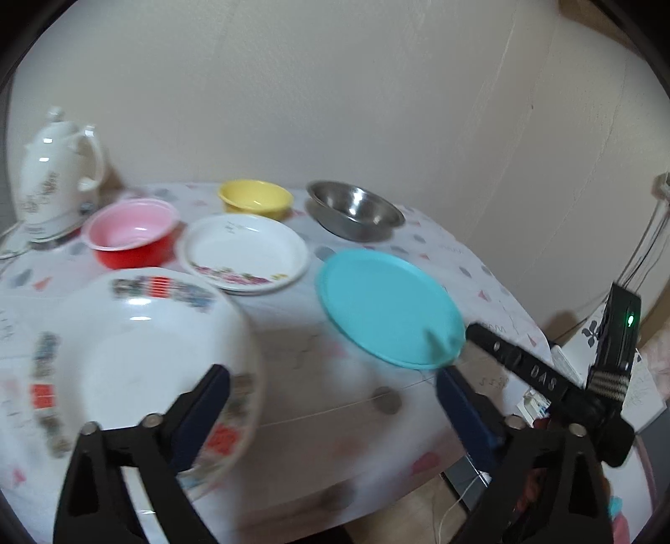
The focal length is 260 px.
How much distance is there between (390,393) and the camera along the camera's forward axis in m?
0.22

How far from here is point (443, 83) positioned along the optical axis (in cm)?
47.0

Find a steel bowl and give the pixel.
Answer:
(356,211)

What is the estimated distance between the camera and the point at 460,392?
0.08 m

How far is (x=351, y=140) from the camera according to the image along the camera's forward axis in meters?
0.52

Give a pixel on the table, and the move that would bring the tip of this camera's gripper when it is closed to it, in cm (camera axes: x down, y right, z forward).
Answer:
(335,419), offset (6.9, 0.3, 5.9)

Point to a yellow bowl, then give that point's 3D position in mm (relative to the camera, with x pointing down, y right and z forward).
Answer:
[256,199], at (-160, -132, 414)

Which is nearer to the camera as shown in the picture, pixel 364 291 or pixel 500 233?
pixel 364 291

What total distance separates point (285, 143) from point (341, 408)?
49.5 cm

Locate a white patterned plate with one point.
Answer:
(245, 253)

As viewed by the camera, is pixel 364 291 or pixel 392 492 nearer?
pixel 392 492

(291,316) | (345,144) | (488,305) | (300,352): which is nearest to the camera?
(300,352)

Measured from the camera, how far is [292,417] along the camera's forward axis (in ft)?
0.59

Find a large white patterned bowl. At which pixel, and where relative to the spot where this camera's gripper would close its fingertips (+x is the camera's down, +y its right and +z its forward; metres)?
(130, 364), offset (0.026, -0.165, 0.026)

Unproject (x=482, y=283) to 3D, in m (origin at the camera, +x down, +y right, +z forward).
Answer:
(-0.014, 0.303, 0.453)

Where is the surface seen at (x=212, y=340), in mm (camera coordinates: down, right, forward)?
(40, -96, 188)

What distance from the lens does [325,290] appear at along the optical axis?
29.9 cm

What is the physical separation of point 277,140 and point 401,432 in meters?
0.53

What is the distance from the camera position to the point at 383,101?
1.545 ft

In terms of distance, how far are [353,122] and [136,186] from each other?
48.3 cm

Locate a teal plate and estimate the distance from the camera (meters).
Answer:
[387,308], 0.312 meters

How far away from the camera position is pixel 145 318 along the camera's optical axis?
18.8 cm

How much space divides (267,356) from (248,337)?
39 millimetres
